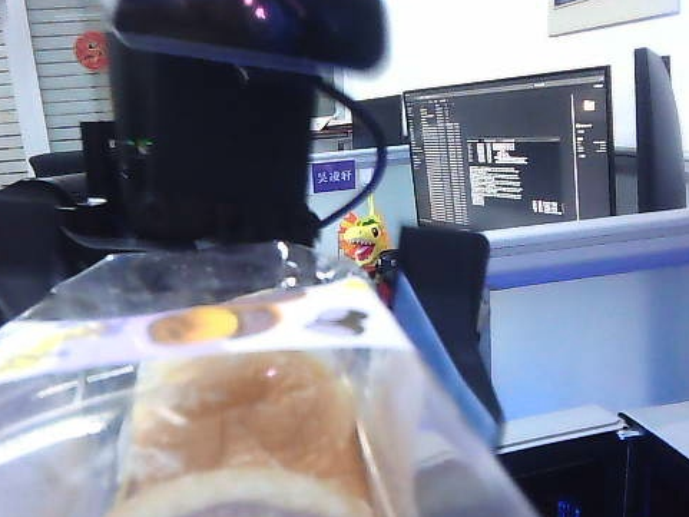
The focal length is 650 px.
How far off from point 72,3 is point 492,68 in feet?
6.620

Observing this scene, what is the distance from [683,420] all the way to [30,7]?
3.150m

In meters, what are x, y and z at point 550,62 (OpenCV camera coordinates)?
(0.485, -0.462, 1.585)

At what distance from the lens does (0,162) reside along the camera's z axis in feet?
9.609

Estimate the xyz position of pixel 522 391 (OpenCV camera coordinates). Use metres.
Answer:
(0.164, 0.124, 0.609)

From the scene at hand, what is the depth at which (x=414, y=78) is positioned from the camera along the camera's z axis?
2.430 m

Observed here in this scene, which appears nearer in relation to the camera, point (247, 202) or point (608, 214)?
point (247, 202)

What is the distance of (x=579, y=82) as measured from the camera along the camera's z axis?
47.87 inches

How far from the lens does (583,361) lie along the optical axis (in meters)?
0.621

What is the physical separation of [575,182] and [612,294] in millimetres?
718

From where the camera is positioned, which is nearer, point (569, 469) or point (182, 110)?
point (182, 110)

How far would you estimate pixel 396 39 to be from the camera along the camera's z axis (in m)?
2.602

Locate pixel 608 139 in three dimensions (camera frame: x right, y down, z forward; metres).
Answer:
(0.469, -0.211, 1.200)

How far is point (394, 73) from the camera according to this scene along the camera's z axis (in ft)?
8.675

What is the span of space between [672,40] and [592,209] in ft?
1.059

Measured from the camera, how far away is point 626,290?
61.4 centimetres

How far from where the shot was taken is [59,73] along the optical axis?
2.939m

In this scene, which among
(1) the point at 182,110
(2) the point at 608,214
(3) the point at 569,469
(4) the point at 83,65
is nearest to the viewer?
(1) the point at 182,110

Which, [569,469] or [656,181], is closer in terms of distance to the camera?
[569,469]

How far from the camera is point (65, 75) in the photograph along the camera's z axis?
2947mm

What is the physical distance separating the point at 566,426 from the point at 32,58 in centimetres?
307.3

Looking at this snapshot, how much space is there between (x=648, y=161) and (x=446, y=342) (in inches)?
23.09

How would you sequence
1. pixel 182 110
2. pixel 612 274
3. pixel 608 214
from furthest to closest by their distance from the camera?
1. pixel 608 214
2. pixel 612 274
3. pixel 182 110
